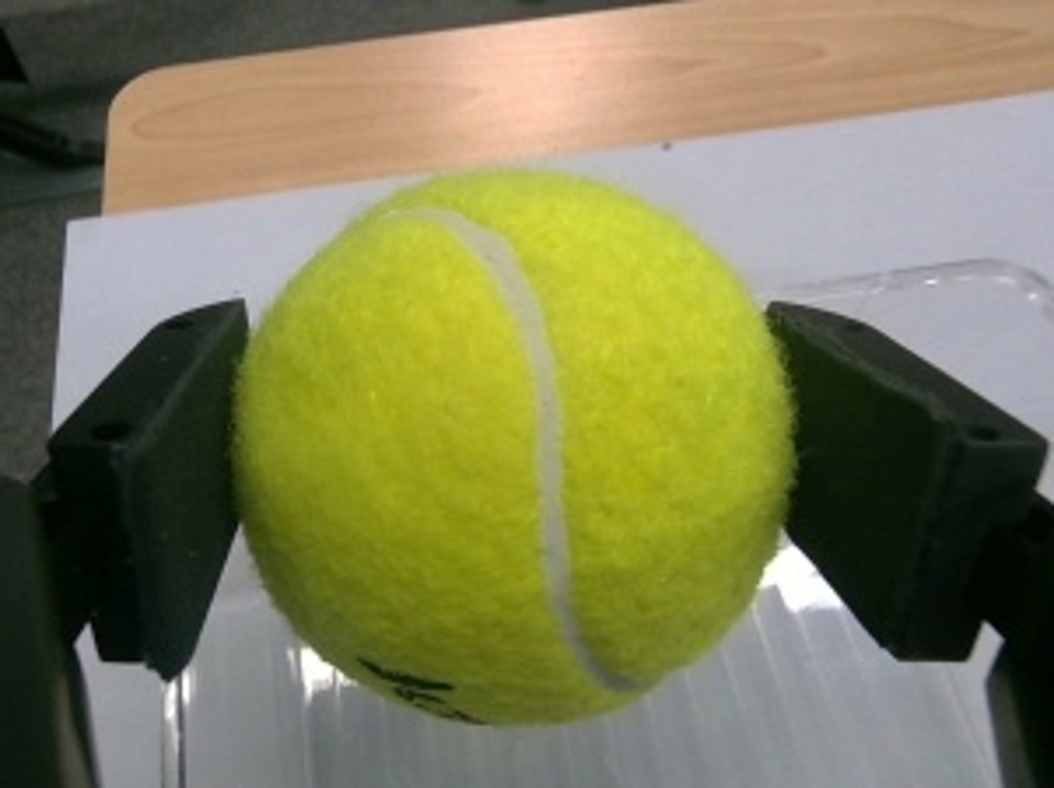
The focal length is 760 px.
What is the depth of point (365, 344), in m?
0.080
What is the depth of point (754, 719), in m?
0.172
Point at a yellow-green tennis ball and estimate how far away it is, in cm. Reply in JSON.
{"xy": [512, 460], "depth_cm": 7.6}
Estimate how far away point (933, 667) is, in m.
0.177
